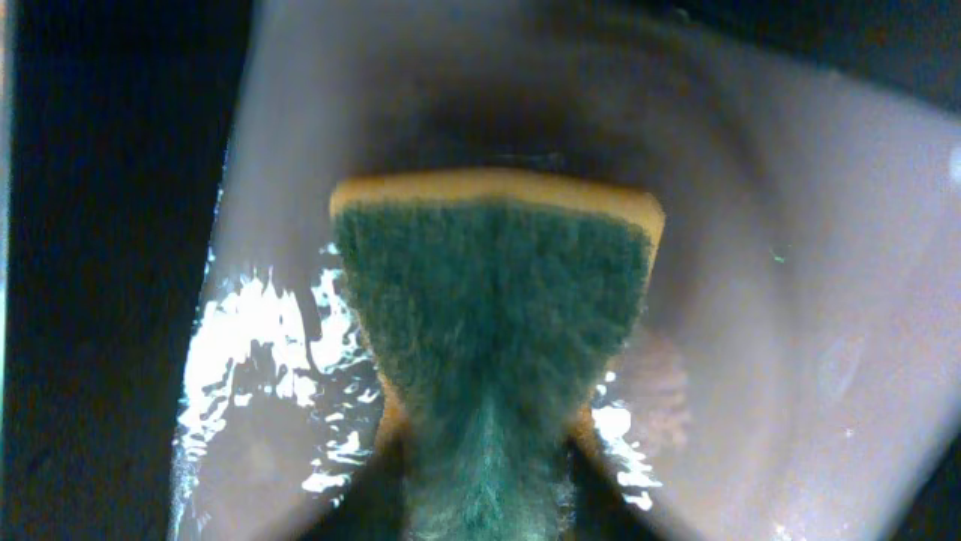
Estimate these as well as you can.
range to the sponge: 3.0 inches
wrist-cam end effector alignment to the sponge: Right 0.1 inches and up 1.6 inches
